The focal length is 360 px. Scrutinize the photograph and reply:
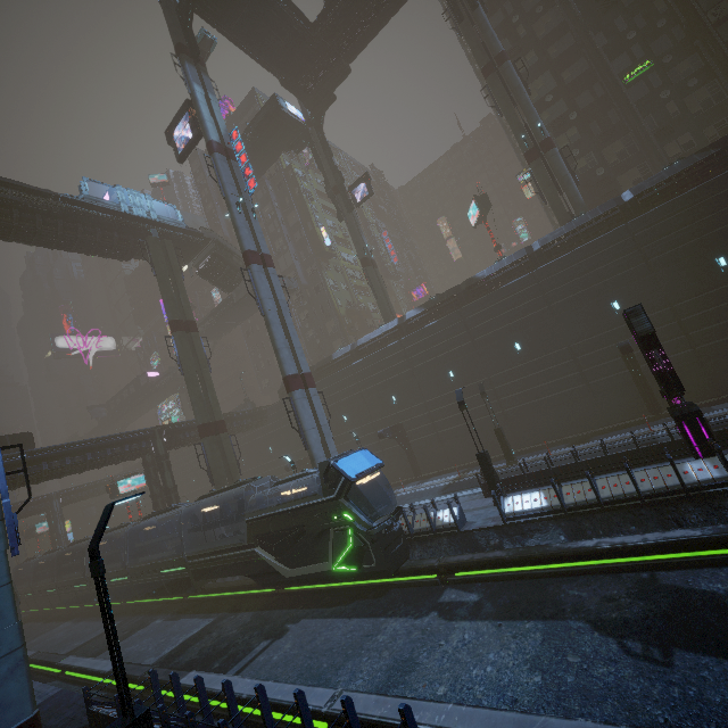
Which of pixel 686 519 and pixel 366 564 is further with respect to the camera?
pixel 366 564

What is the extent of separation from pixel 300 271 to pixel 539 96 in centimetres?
3420

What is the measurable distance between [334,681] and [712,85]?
46.5 m

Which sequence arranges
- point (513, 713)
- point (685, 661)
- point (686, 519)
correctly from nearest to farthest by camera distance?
point (513, 713) → point (685, 661) → point (686, 519)

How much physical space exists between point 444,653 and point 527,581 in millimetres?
3784

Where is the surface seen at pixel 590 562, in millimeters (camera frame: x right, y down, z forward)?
(7014, 6135, 11250)

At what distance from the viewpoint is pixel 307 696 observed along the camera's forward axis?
9.12 meters

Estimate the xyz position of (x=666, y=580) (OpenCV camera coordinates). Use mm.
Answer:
(7979, 5725, 9617)

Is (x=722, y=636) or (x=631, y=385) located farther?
(x=631, y=385)

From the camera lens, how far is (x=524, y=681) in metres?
8.10

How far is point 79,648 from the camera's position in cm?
2270

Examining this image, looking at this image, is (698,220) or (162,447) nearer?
(698,220)

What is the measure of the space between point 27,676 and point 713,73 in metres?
52.5

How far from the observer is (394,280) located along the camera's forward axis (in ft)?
225

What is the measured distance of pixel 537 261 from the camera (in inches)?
1055

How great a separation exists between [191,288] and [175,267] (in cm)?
4019

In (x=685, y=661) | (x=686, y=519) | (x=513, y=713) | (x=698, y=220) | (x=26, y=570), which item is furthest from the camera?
(x=26, y=570)

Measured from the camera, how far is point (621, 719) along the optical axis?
6.55 m

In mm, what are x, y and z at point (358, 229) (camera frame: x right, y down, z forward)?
(-561, -14766, 39875)

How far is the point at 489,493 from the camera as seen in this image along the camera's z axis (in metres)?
18.6

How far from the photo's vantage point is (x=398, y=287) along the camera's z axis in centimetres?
7194

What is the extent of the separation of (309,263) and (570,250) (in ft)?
119

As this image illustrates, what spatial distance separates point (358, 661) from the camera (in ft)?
36.2
